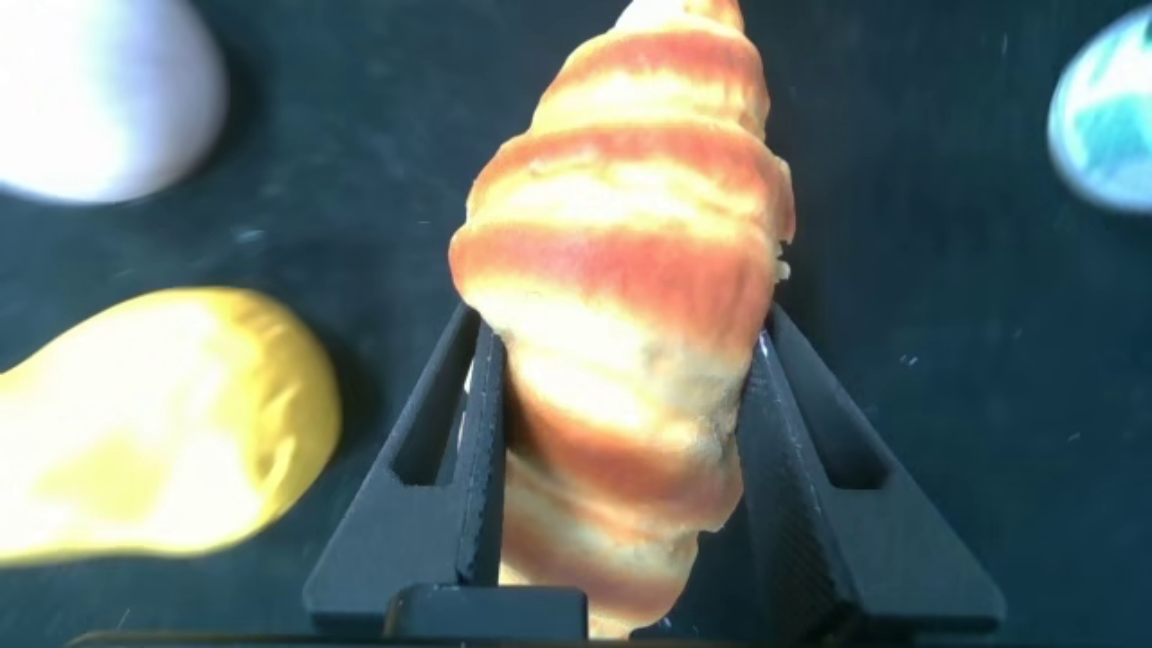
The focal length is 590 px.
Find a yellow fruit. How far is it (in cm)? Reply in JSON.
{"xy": [170, 411], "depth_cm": 12.4}
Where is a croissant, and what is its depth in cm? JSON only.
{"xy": [614, 251], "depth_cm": 8.8}
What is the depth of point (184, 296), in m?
0.14
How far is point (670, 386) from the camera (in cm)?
9.0
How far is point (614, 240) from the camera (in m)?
0.09
